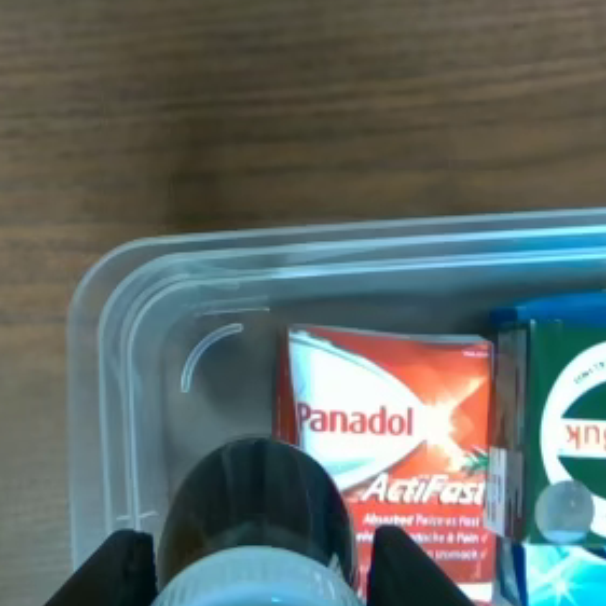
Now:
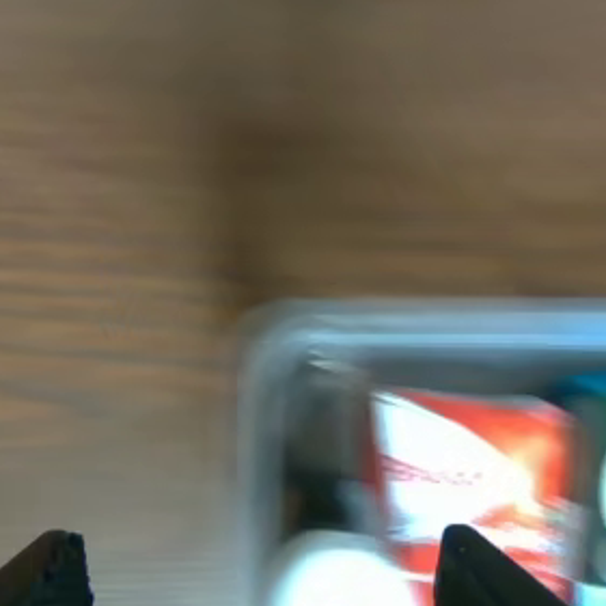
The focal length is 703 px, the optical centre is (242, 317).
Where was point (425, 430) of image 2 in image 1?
[343, 372]
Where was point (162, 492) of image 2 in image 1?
[61, 466]
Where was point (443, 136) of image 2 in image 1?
[356, 40]
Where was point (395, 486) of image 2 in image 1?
[313, 436]
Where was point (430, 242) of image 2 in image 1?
[347, 163]
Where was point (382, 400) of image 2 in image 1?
[298, 340]
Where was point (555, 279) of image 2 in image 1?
[491, 195]
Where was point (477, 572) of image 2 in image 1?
on the gripper
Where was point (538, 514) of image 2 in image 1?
[472, 463]
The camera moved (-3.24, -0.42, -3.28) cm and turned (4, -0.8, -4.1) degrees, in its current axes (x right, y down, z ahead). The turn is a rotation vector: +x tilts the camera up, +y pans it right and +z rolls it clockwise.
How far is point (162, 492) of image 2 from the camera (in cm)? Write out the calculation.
Same point in image 1: (61, 466)
Lens distortion: small
Without the rotation = (61, 466) rotated by (-4, 0.8, 4.1) degrees = (56, 504)
Disparity in x = 56 - 162 = -106 px
Pixels from centre = 56 - 242 = -186 px
Depth = (focal length × move right - pixels from centre × move ahead) / disparity = (703 × (-3.24) - (-186) × (-3.28)) / (-106) = (-2277.72 - 610.08) / (-106) = -2887.8 / (-106) = 27.2 cm
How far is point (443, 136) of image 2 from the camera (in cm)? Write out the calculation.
Same point in image 1: (356, 40)
Lens distortion: small
Without the rotation = (356, 40) rotated by (-4, 0.8, 4.1) degrees = (381, 104)
Disparity in x = 381 - 443 = -62 px
Pixels from centre = 381 - 242 = 139 px
Depth = (focal length × move right - pixels from centre × move ahead) / disparity = (703 × (-3.24) - 139 × (-3.28)) / (-62) = (-2277.72 - (-455.92)) / (-62) = -1821.8 / (-62) = 29.4 cm
